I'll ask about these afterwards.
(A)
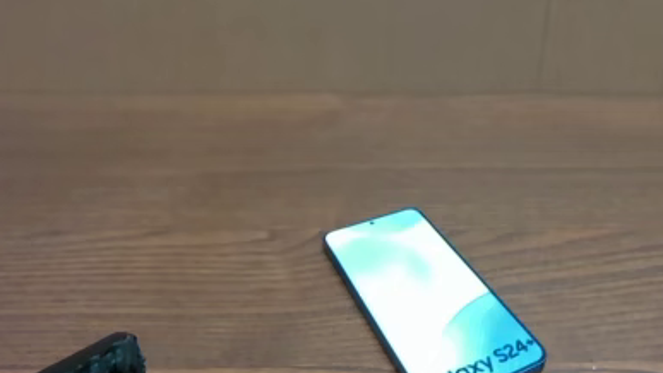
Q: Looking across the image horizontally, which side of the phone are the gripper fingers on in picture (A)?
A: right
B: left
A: B
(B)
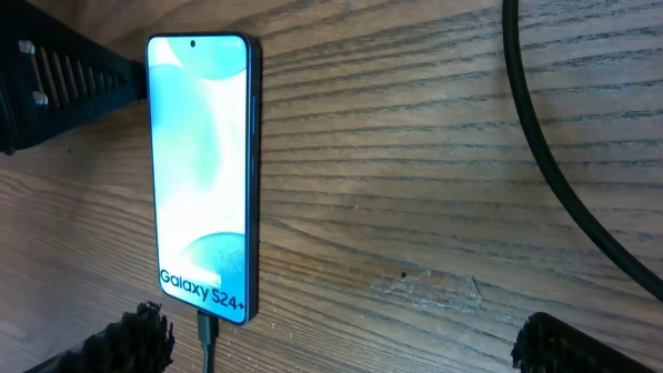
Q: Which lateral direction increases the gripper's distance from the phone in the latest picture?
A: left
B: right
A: B
